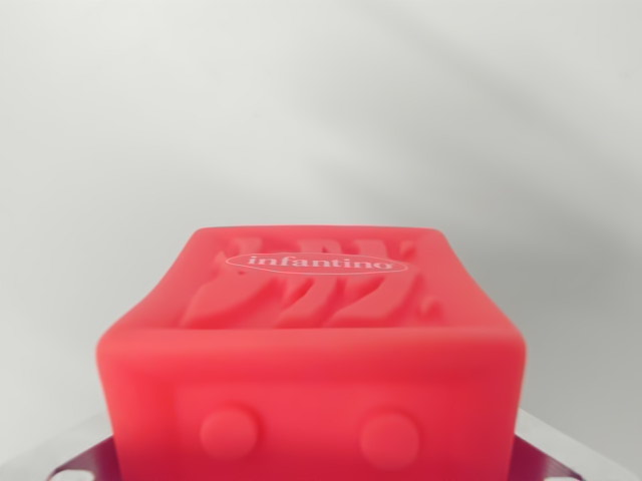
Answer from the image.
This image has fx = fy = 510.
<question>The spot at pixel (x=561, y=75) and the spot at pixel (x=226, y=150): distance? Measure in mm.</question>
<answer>Around 158 mm</answer>
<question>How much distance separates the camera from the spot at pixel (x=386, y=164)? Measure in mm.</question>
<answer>Around 244 mm</answer>
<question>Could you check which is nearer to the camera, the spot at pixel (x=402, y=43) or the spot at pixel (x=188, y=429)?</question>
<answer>The spot at pixel (x=188, y=429)</answer>
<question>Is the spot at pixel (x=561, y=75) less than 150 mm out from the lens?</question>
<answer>Nope</answer>
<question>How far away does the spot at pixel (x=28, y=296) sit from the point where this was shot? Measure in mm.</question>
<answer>Around 261 mm</answer>
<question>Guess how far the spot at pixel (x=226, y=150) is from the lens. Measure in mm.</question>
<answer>Around 241 mm</answer>
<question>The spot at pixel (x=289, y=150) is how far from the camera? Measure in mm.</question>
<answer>Around 241 mm</answer>
